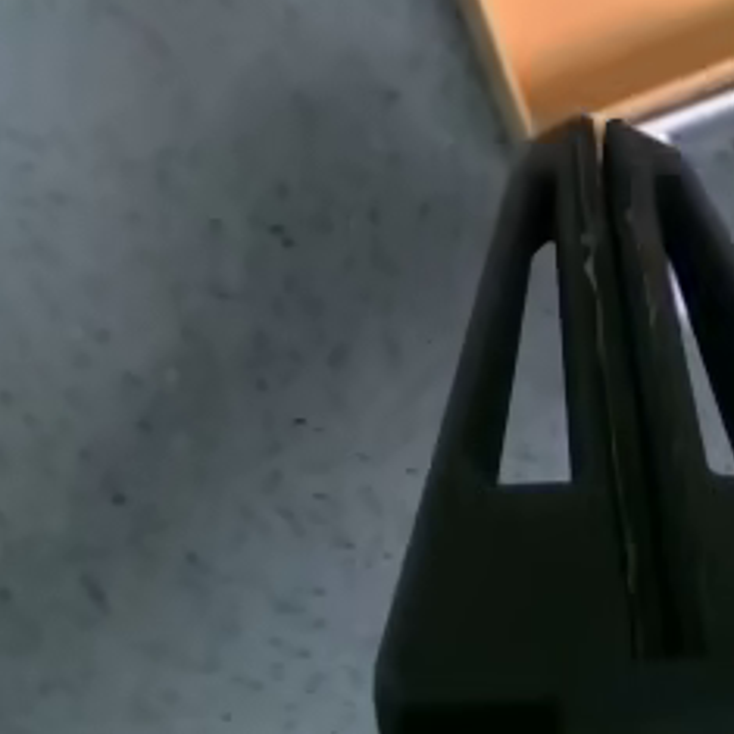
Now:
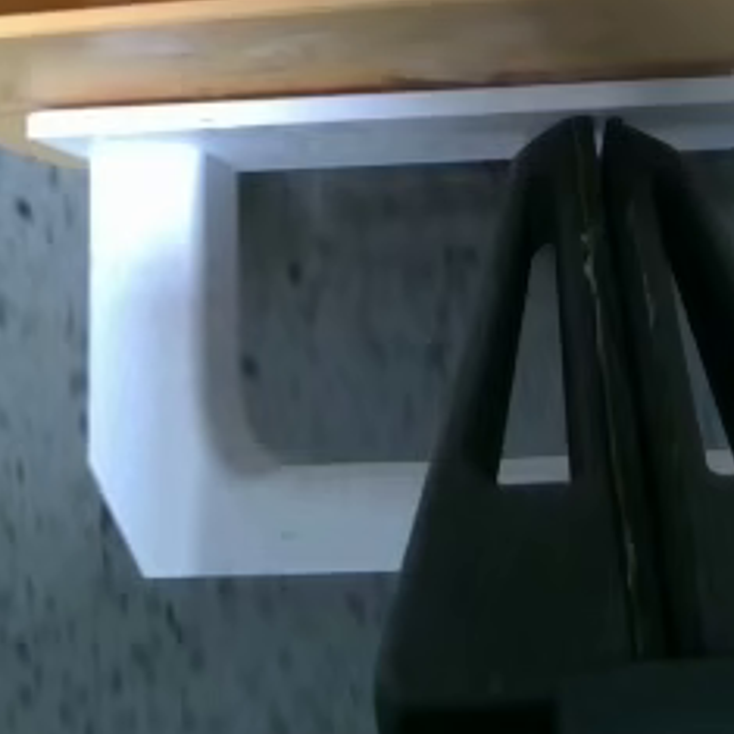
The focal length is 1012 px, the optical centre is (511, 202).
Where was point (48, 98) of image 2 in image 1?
out of view
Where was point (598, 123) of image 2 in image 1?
on the gripper
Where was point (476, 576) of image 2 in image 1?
on the gripper
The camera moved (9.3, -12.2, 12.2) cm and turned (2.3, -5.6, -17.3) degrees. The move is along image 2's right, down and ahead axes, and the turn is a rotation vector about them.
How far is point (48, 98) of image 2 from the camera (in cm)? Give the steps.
Match in image 1: out of view, so can't triangulate
Depth by eye ≈ 10.7 cm
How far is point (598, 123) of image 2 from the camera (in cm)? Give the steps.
Match in image 1: it moves with the camera, so can't triangulate
Depth by eye ≈ 11.5 cm
